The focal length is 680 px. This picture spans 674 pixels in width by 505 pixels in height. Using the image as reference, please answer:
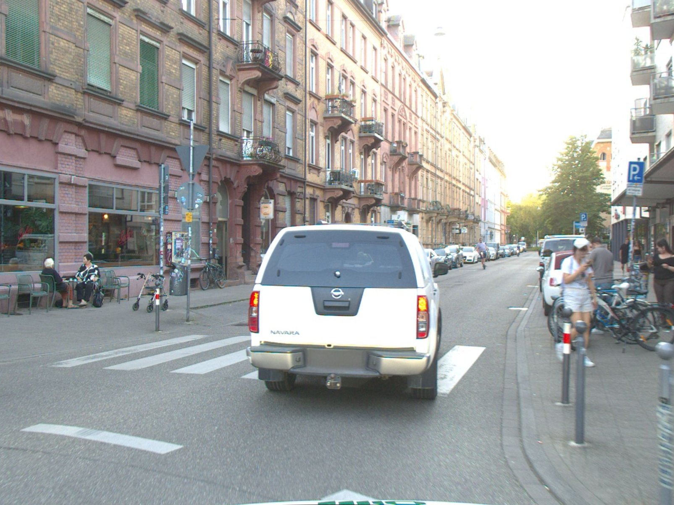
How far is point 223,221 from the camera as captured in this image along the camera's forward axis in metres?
25.9

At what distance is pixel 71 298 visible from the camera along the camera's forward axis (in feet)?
52.7

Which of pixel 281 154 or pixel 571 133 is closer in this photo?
pixel 281 154

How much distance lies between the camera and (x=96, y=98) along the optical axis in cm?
1809

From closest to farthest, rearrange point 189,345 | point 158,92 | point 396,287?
1. point 396,287
2. point 189,345
3. point 158,92

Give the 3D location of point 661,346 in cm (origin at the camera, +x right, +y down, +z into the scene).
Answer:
(490, 136, 1029)

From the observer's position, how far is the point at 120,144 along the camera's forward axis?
19053 millimetres

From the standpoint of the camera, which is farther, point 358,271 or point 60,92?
point 60,92

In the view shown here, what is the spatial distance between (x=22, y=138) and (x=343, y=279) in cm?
1210

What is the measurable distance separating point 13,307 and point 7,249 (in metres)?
3.85

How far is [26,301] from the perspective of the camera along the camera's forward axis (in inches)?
628

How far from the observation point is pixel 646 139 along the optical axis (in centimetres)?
3337

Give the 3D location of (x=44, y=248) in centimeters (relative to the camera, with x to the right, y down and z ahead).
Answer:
(-704, -9, 1635)

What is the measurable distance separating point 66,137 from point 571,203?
62.3 meters

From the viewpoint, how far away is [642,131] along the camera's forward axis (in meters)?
31.7

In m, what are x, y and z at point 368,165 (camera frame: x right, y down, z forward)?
(2.03, -5.37, 43.72)

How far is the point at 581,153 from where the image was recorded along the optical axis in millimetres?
71076

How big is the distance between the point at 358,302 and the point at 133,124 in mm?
15334

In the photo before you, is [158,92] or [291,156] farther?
[291,156]

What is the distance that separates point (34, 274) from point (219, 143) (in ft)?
32.7

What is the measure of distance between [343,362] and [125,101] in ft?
50.2

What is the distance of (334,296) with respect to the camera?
619 cm

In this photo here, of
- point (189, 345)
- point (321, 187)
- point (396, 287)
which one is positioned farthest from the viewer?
point (321, 187)
